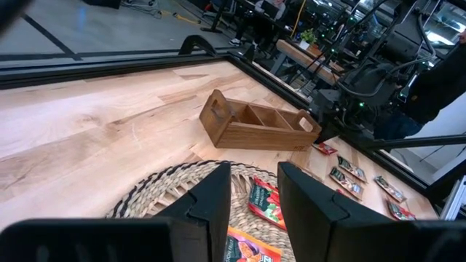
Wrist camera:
the red strawberry sachet at [264, 196] along-axis offset from the jaw tips ... 17.4cm
the red strawberry sachet at [264, 196] left/right from fingers ... right 3.0cm
